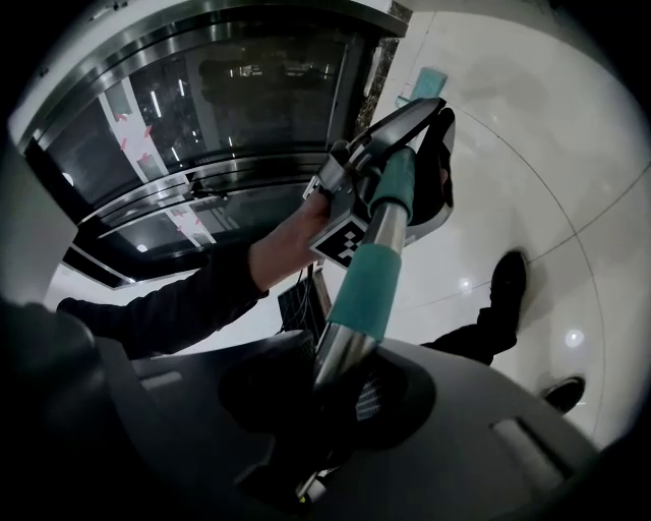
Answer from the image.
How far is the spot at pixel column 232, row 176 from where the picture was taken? About 90.6 centimetres
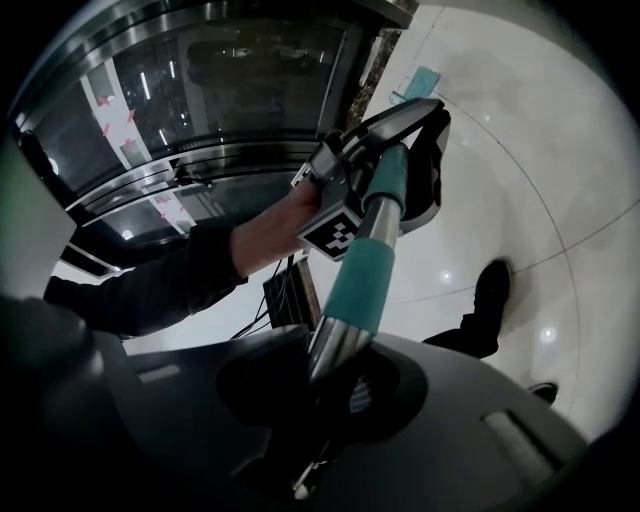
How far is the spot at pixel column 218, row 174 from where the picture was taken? About 87.9 centimetres
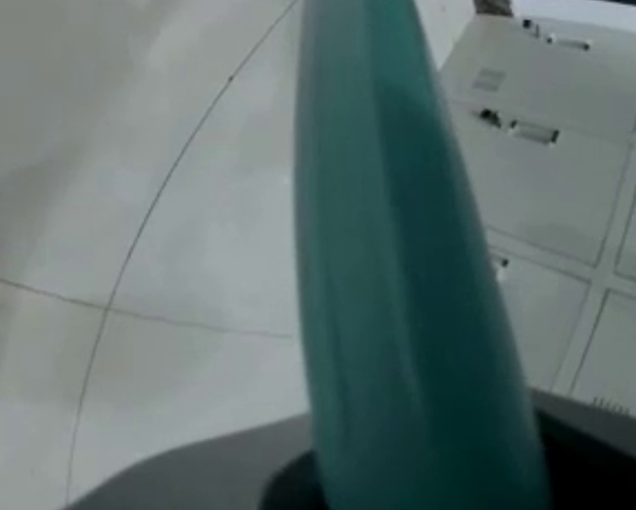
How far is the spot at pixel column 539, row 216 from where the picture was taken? About 48.6 centimetres
